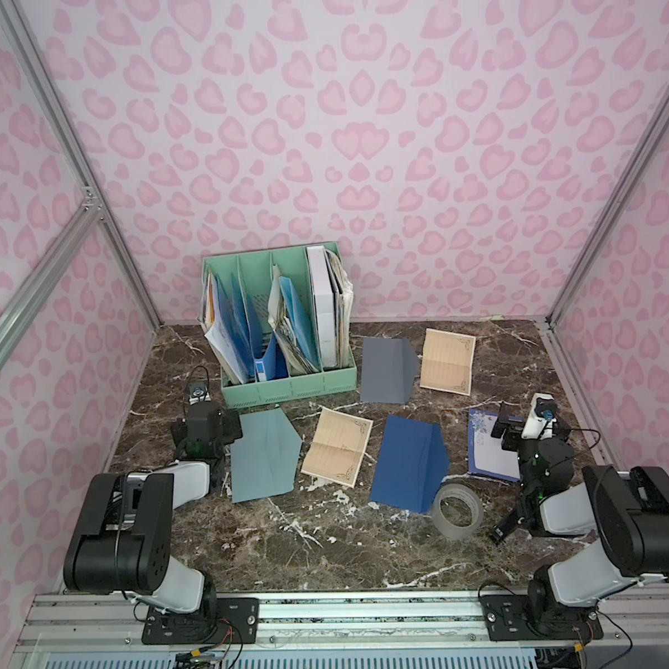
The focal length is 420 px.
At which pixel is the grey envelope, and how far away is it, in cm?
(390, 367), 113.6 cm
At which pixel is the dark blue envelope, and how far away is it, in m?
(412, 464), 0.945 m
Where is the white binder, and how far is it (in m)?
(324, 301), 0.953 m
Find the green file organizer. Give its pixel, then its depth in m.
(277, 323), 0.916 m
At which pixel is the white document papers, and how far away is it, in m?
(219, 324), 0.906 m
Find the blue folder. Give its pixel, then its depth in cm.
(291, 297), 92.7 cm
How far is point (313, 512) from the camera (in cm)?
87.9
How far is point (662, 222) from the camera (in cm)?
86.9
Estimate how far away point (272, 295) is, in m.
0.946
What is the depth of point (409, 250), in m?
1.098
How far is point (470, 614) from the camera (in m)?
0.768
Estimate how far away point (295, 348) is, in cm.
95.4
